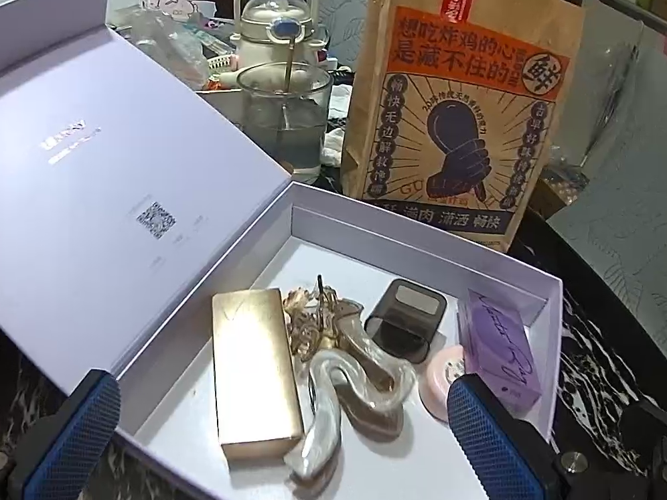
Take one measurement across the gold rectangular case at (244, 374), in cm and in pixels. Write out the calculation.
Real span: about 4.3 cm
Endpoints: (214, 377), (293, 370)
Span in the image = sqrt((293 - 214)^2 + (377 - 370)^2) = 79 px
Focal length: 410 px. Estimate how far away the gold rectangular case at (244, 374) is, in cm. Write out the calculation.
Depth = focal length * real span / span in the image = 410 * 4.3 / 79 = 22.3 cm
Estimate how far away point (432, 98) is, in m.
0.250
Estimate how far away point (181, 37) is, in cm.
36.6
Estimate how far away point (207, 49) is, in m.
0.600
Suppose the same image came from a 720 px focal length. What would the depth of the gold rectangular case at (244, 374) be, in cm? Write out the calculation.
Depth = focal length * real span / span in the image = 720 * 4.3 / 79 = 39.2 cm
